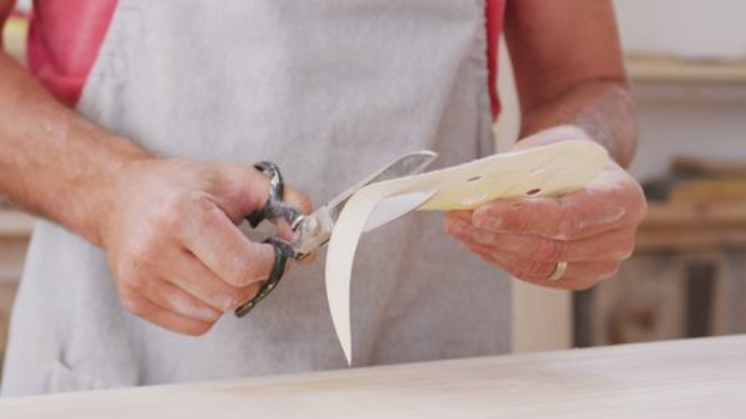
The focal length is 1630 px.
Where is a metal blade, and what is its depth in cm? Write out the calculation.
Location: (331, 210)
Endpoints: (292, 243), (435, 159)
Apparent span = sqrt((435 - 292)^2 + (243 - 159)^2) = 166 px
Actual span: about 9.6 cm
Depth = focal length * actual span / apparent span = 1630 * 9.6 / 166 = 94.3 cm
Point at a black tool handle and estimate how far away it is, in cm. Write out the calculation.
Location: (275, 242)
Endpoints: (251, 310), (278, 168)
Apparent span = sqrt((278 - 251)^2 + (310 - 168)^2) = 145 px
Actual span: about 8.8 cm
Depth = focal length * actual span / apparent span = 1630 * 8.8 / 145 = 98.9 cm
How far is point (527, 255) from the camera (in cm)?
103.6
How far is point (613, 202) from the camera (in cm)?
103.2
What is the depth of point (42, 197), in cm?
108.7
